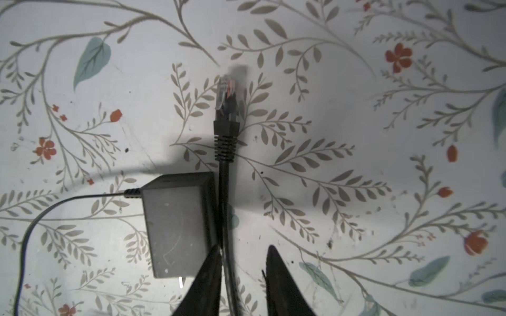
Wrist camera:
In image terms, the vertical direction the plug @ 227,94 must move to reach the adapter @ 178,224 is down.
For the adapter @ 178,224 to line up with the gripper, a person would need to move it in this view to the right.
